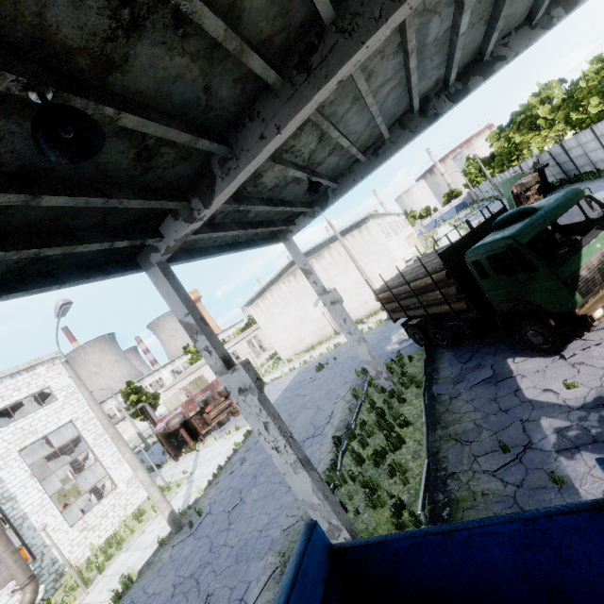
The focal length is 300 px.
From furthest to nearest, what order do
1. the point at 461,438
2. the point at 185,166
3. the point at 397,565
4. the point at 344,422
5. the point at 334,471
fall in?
the point at 344,422
the point at 334,471
the point at 461,438
the point at 185,166
the point at 397,565

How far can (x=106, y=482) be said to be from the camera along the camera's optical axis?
2116 centimetres

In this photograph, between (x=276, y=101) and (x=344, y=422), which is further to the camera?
(x=344, y=422)

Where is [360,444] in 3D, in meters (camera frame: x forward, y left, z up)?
(9.91, -1.94, -4.66)

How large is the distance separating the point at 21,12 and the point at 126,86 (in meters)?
1.03

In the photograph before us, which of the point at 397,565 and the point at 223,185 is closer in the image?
the point at 397,565

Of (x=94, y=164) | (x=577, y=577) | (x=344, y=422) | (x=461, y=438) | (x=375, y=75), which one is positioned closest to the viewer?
(x=577, y=577)

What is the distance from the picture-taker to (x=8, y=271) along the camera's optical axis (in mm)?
4453

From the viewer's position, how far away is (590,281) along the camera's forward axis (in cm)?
704

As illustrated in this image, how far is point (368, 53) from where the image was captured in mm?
4191

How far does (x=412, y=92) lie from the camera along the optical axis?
323 inches

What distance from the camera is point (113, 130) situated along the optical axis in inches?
143

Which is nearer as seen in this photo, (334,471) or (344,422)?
(334,471)

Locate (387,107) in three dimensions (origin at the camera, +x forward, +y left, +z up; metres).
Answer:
(8.68, -2.45, 5.60)

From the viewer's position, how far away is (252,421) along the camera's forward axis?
6.46m

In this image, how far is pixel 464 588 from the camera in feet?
8.61

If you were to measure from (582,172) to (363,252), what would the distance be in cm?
2149

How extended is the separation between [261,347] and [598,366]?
6295 centimetres

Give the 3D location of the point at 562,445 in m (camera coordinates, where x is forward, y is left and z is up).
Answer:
(5.97, -5.14, -2.85)

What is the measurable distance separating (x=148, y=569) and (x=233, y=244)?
1250 centimetres

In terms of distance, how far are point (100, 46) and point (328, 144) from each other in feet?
20.7

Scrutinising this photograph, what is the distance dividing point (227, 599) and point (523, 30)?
673 inches

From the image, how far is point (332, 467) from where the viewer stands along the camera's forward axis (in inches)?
387
